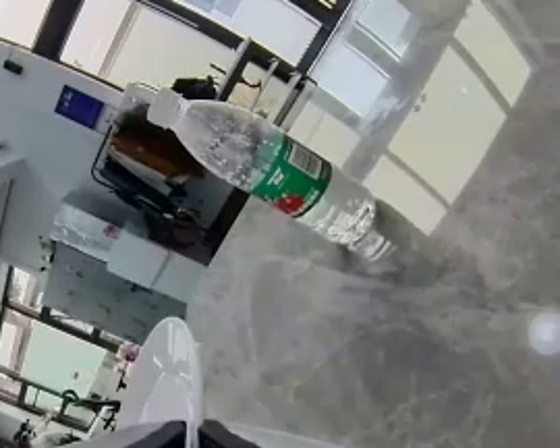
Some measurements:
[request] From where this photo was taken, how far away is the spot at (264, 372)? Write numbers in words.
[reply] Thirty-three centimetres
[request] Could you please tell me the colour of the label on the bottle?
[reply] Mostly green
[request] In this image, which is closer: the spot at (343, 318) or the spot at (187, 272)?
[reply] The spot at (343, 318)
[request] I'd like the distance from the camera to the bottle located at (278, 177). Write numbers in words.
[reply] Twenty-seven centimetres
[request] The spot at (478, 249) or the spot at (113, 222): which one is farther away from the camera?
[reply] The spot at (113, 222)
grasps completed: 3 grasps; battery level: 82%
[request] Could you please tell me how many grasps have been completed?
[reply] 3 grasps
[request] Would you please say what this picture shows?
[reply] A clear plastic bottle with a printed label stands on a shiny grey surface in a bright room, seen at a tilted angle.
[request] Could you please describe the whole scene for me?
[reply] The view is tilted, with a clear plastic bottle on a glossy grey surface that reflects light from the windows. Behind it are bright windows, pale walls, white boxes and some dark, cluttered items. A smooth white part, probably of the gripper, reaches in from the bottom edge.
